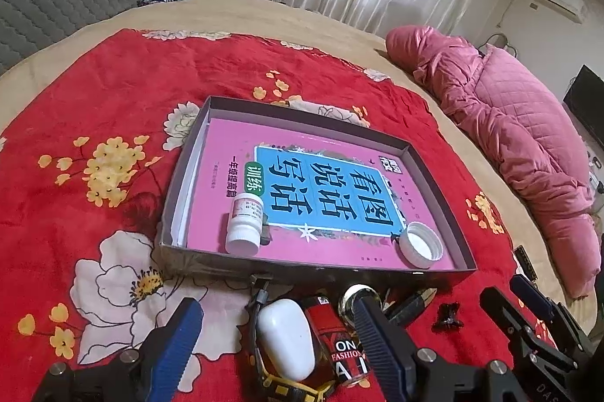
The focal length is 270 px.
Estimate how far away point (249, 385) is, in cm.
15.7
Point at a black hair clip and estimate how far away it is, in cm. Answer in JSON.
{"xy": [449, 318], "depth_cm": 21.7}
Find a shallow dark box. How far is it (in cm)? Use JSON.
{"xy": [313, 267], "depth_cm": 18.2}
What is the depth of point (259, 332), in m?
0.165
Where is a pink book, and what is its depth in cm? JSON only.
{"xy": [318, 184], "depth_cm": 28.0}
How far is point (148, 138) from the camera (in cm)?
25.7
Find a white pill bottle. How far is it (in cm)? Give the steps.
Pixel: (245, 223)
Edge pixels: (228, 222), (262, 226)
Size in the image = sqrt((262 - 228)^2 + (226 - 222)^2) = 34 px
Actual size: about 2.6 cm
Distance from the camera = focal length * actual size / size in the image = 270 * 2.6 / 34 = 20.6 cm
